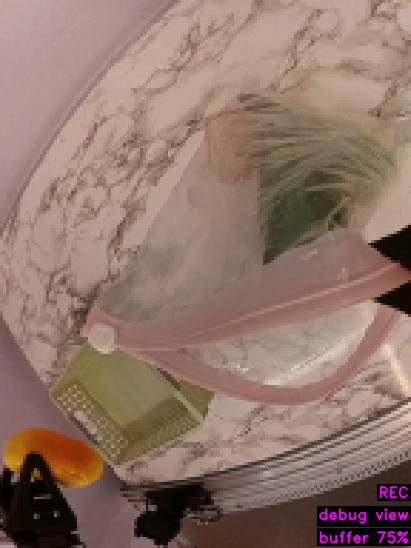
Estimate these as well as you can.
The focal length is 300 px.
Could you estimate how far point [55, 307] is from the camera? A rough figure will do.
Approx. 56 cm
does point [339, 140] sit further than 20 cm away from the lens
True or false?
True
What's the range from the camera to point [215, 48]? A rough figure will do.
Approx. 33 cm
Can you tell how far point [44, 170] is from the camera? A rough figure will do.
Approx. 49 cm
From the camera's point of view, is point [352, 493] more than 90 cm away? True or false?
False
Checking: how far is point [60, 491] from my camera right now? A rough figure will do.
Approx. 22 cm
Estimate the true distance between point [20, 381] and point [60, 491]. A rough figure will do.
Approx. 58 cm
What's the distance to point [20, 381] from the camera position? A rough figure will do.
Approx. 67 cm
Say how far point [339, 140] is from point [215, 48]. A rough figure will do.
Approx. 22 cm
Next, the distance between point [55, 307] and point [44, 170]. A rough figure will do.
Approx. 28 cm
